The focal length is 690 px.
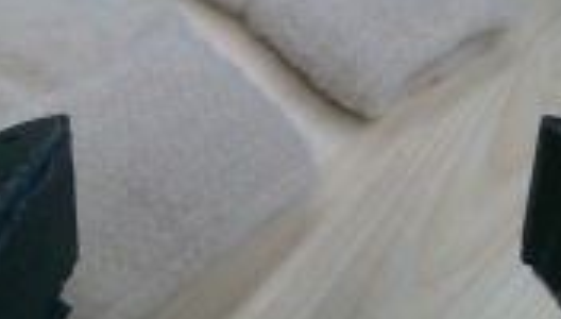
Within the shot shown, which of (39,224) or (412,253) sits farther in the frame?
(412,253)

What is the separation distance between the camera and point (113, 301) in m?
0.134

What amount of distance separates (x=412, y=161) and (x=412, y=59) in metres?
0.028

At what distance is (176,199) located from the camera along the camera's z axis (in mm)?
149

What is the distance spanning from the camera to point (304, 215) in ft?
0.574

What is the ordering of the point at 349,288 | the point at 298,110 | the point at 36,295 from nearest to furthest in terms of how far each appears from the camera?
the point at 36,295 < the point at 349,288 < the point at 298,110

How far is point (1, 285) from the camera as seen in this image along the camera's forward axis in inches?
2.83

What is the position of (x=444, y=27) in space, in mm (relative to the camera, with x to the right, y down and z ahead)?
(47, -38, 199)

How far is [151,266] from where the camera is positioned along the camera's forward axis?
0.140 metres

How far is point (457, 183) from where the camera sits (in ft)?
0.624

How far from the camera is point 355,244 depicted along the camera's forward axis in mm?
173

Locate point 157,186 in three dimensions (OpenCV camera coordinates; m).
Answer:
(-0.027, 0.006, 0.149)

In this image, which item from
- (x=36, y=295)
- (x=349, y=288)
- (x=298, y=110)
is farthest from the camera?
(x=298, y=110)

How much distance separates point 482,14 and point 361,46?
4.6 cm

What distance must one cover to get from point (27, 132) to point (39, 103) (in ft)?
0.218

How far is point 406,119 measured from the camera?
0.655ft

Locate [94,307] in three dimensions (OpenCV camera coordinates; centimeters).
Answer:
(-3.6, 2.8, 13.3)

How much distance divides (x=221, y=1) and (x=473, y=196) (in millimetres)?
91

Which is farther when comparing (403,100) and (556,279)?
(403,100)

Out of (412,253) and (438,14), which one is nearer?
(412,253)

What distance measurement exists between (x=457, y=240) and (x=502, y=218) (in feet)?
0.052

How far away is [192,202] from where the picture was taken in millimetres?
150
